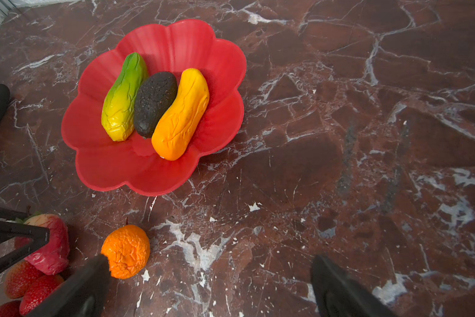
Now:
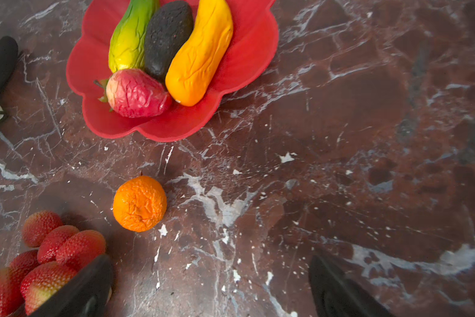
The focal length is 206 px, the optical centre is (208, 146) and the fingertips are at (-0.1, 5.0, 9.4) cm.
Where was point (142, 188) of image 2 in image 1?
[128, 237]
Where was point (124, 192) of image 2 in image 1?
[112, 242]
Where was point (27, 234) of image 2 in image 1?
[10, 285]
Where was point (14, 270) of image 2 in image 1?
out of view
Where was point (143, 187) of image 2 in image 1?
[129, 237]
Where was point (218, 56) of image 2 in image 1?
[197, 119]
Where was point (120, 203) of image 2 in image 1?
[107, 252]
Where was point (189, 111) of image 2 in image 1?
[172, 166]
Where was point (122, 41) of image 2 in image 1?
[115, 104]
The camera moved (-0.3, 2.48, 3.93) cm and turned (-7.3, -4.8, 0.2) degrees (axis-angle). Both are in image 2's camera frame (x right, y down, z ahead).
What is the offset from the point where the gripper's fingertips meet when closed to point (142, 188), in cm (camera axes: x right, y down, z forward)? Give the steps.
Same point in image 1: (128, 237)
Lens distortion: small, but non-square pixels can throw off triangulation
Estimated depth ≈ 18.9 cm
Right of the camera ≈ -6.0 cm
Down from the camera ≈ 3.6 cm
Offset = (right, down, depth) − fingertips = (-6.0, 3.6, 18.9) − (-0.1, 5.0, 9.4) = (-5.9, -1.4, 9.5) cm
Would the fingertips close on that exact spot? no
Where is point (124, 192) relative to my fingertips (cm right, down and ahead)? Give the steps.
Same point in image 1: (112, 242)
Lens distortion: small, but non-square pixels can throw off triangulation
Estimated depth ≈ 18.5 cm
Right of the camera ≈ -7.5 cm
Down from the camera ≈ 3.9 cm
Offset = (right, down, depth) − fingertips = (-7.5, 3.9, 18.5) − (-0.1, 5.0, 9.4) = (-7.4, -1.1, 9.1) cm
Would the fingertips close on that exact spot? no
